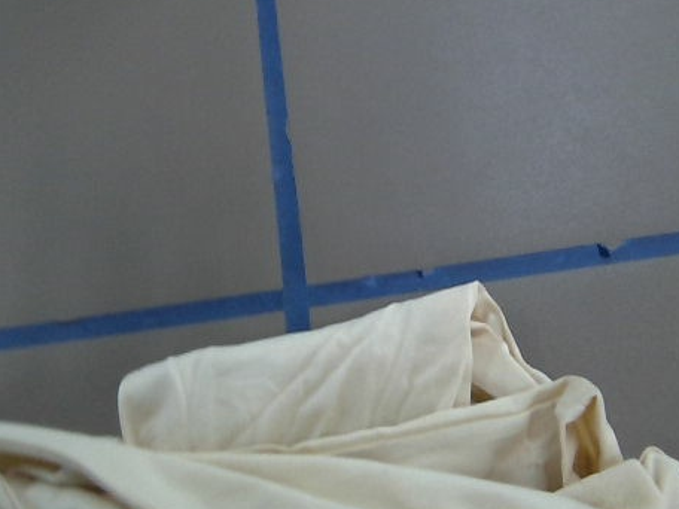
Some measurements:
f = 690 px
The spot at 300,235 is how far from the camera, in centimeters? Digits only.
29.7

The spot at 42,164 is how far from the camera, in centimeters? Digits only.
33.0

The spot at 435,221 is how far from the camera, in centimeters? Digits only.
29.2

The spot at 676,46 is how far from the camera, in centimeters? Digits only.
31.7

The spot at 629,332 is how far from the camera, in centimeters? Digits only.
26.3

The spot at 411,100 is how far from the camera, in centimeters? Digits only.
32.1

